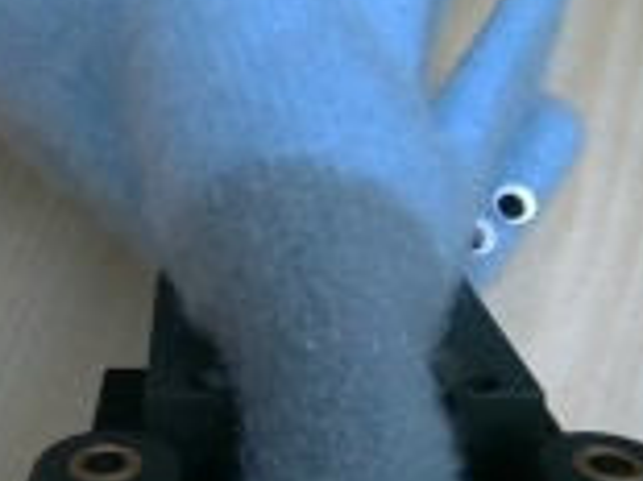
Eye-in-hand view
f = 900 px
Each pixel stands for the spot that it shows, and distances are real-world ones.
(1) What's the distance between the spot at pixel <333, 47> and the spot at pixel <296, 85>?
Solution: About 0.5cm
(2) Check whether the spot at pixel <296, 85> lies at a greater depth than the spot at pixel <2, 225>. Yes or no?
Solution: No
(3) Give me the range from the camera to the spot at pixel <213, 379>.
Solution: About 8.0cm
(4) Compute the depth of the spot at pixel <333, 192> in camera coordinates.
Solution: About 7.8cm
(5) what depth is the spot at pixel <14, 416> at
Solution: About 12.1cm
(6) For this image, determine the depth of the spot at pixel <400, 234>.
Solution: About 8.2cm
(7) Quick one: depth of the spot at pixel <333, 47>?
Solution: About 8.1cm
